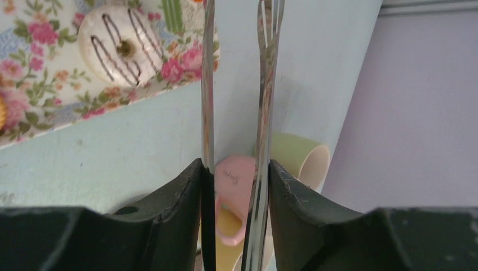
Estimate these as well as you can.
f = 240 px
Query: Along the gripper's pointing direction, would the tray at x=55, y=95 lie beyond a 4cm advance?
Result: Yes
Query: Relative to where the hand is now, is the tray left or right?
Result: left
